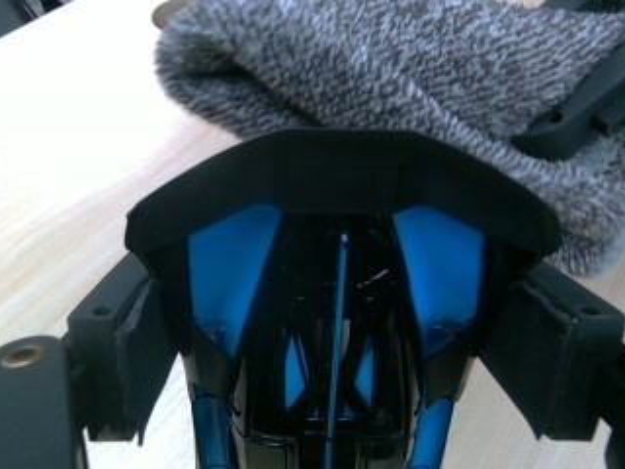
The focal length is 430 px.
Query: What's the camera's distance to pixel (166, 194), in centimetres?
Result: about 6.6 centimetres
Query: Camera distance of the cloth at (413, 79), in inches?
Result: about 4.4 inches
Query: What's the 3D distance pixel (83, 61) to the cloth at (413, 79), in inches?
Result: about 11.7 inches
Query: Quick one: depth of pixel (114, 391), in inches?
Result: about 2.6 inches
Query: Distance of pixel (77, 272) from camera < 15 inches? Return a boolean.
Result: true
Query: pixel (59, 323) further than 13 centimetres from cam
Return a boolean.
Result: true
